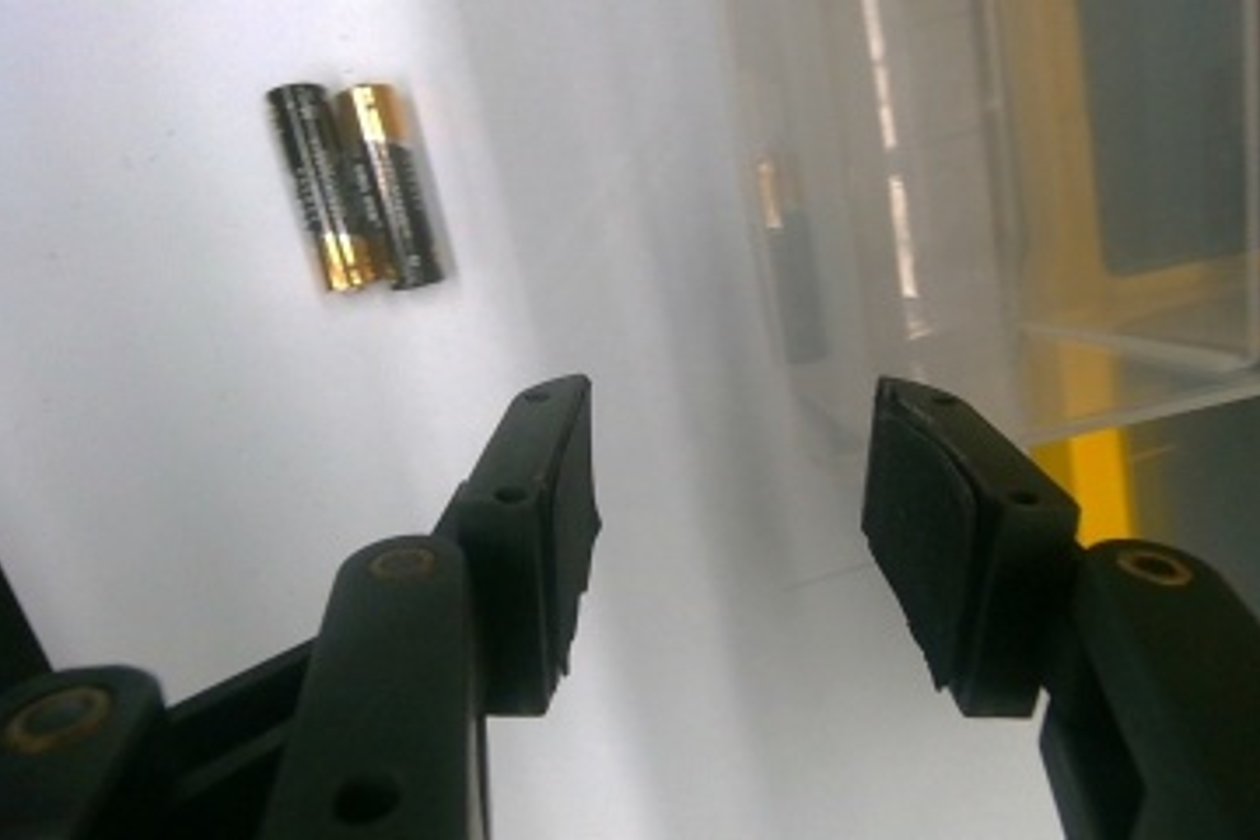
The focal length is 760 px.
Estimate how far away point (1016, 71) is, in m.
0.20
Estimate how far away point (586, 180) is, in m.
0.20
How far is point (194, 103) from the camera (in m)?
0.19
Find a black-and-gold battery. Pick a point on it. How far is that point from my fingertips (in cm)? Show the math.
Where the fingertips would meet: at (730, 464), depth ≈ 11.2 cm
Black-and-gold battery: at (379, 173), depth ≈ 18.4 cm
Ahead = object depth - fingertip depth = 18.4 - 11.2 = 7.2 cm
Right of the fingertips ≈ -7.9 cm
Down from the fingertips ≈ -6.6 cm
Straight-line distance = sqrt(ahead^2 + right^2 + down^2) = sqrt(7.2^2 + (-7.9)^2 + (-6.6)^2) = 12.6 cm
